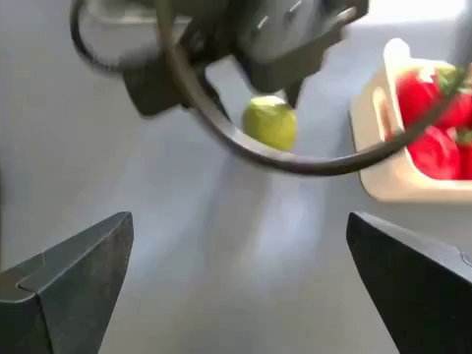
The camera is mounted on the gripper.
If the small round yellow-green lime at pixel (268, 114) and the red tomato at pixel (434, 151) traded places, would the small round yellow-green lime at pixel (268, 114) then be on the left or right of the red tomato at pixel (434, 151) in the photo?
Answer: Right.
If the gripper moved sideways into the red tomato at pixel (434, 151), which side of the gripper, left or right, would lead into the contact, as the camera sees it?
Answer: Right.
